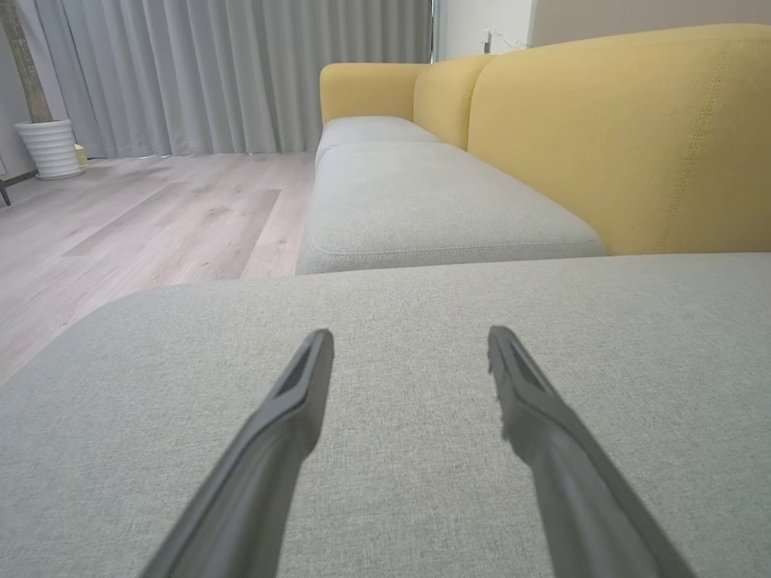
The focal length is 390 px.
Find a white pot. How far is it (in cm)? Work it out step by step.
Position in the image: (49, 139)
Edge pixels: (30, 154), (75, 141)
Size in the image = √((75 − 30)² + (154 − 141)²) = 47 px
Physical size ≈ 29.0 cm
Depth = focal length × physical size ÷ size in the image = 390 × 29.0 ÷ 47 = 240.6 cm
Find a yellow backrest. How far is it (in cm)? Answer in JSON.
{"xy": [666, 127], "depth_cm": 62.0}
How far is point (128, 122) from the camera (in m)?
3.214
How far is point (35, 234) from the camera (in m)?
1.660
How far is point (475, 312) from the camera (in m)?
0.376
